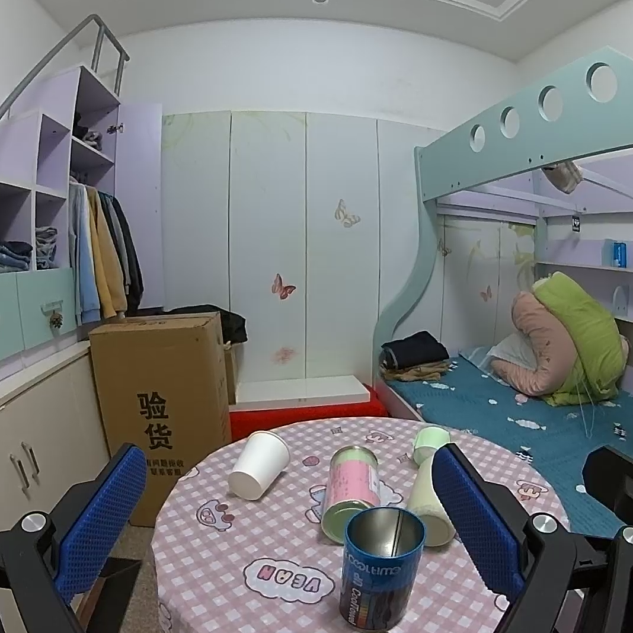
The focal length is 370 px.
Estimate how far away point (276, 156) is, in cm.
169.2
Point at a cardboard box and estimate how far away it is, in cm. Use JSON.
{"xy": [162, 367], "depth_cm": 113.9}
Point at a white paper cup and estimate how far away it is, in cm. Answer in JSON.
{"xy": [264, 458], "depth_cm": 48.3}
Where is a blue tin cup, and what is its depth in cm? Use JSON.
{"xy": [382, 538], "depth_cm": 25.0}
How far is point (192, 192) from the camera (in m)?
1.688
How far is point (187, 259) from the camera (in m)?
1.759
